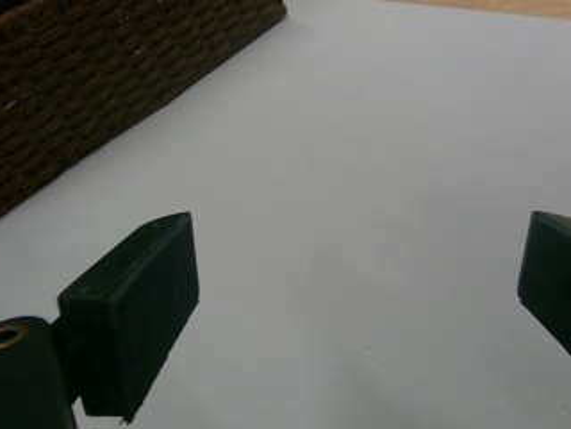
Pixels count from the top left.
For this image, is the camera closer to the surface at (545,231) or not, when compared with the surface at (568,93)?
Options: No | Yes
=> Yes
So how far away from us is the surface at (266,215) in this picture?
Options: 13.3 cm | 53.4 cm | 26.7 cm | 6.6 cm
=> 26.7 cm
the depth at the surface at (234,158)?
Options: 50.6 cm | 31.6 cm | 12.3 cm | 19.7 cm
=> 31.6 cm
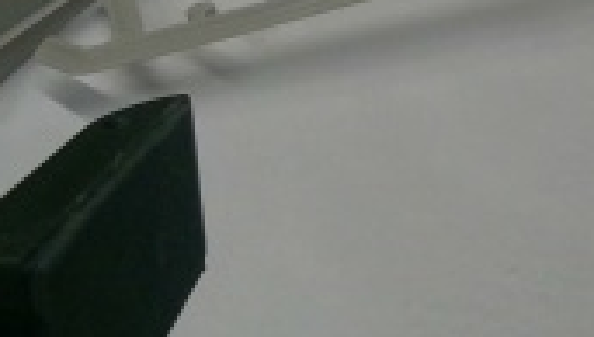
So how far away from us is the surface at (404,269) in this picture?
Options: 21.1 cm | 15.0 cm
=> 21.1 cm
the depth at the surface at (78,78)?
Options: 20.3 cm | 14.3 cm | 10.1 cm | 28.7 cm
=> 28.7 cm
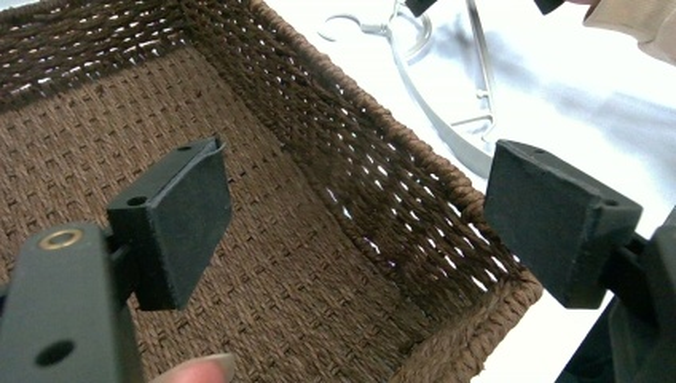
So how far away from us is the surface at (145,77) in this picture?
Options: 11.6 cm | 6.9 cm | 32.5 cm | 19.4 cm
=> 32.5 cm
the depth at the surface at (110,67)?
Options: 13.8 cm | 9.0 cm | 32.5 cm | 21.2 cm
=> 32.5 cm
